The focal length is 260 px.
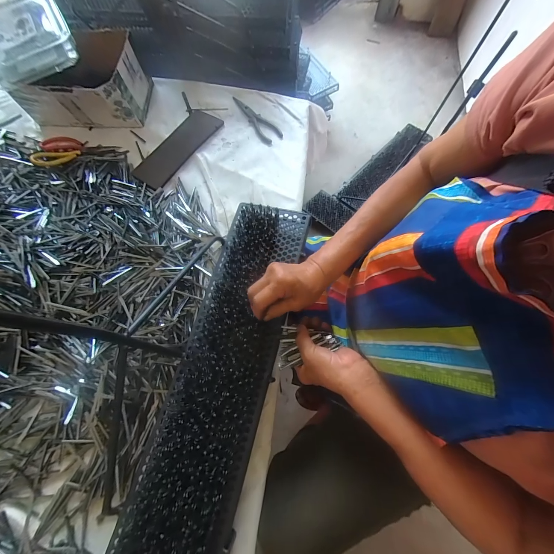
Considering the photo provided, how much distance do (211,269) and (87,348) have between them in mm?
261

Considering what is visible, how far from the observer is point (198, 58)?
708 millimetres

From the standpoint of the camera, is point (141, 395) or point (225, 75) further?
point (225, 75)

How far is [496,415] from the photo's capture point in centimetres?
17.8

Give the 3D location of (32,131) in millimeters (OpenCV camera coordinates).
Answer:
(-652, -388, 685)

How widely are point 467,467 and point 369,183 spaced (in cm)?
114.3

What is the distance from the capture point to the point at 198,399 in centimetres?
37.2

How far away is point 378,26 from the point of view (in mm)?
1719

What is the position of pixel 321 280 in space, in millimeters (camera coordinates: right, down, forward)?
(63, 5, 368)

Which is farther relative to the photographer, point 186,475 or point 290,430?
point 290,430

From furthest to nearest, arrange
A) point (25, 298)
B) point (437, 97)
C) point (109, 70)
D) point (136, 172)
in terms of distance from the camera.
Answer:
1. point (437, 97)
2. point (109, 70)
3. point (136, 172)
4. point (25, 298)

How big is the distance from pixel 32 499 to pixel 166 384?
0.252 m

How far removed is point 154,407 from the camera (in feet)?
1.406

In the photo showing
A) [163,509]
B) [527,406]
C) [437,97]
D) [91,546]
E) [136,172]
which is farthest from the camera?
[437,97]

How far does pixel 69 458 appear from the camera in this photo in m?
0.418

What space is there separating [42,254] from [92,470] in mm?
390

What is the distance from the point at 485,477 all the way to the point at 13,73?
1.065 metres

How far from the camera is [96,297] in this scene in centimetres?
48.8

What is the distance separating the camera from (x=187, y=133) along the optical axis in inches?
26.18

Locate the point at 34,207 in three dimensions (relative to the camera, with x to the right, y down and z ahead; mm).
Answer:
(-533, -154, 565)

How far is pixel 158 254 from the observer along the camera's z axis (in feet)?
1.666

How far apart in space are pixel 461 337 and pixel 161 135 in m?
0.766
